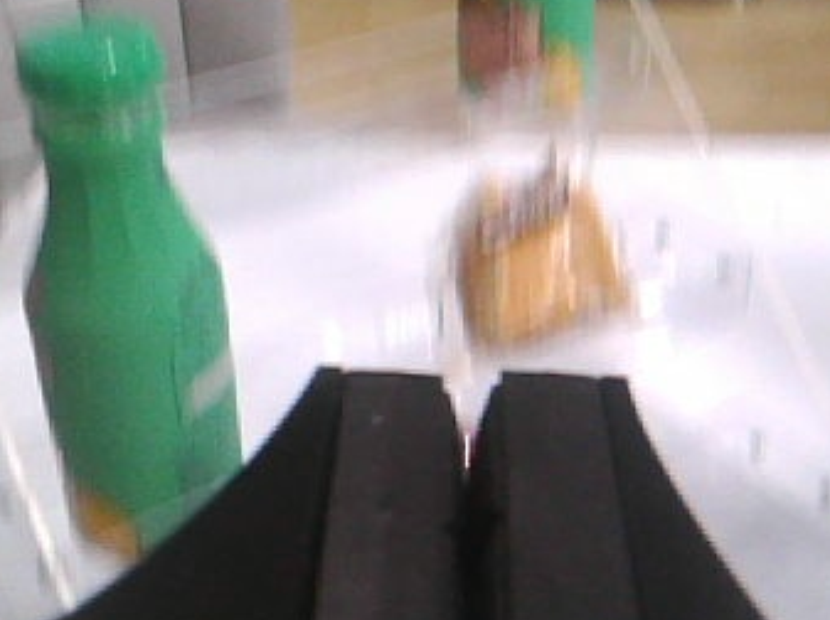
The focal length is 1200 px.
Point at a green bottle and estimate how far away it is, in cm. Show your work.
Pixel: (129, 323)
Opposite edges: (25, 305), (219, 267)
Size in the image = √((219 − 25)² + (305 − 267)²) = 198 px
Actual size ≈ 6.3 cm
Depth = focal length × actual size ÷ size in the image = 1200 × 6.3 ÷ 198 = 38.2 cm
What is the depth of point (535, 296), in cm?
53.3
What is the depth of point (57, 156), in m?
0.372
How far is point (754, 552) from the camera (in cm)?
59.3
